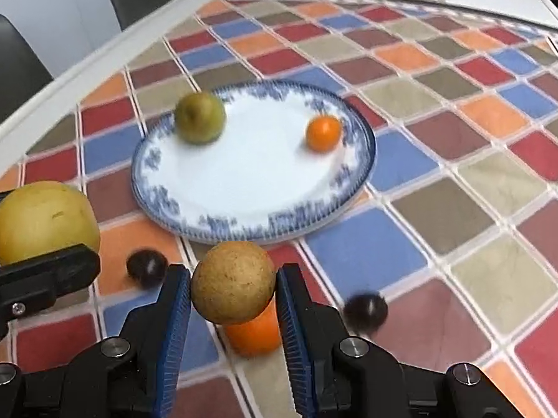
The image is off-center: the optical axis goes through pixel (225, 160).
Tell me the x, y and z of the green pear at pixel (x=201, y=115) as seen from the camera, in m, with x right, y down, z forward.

(-0.029, -0.051, 0.348)

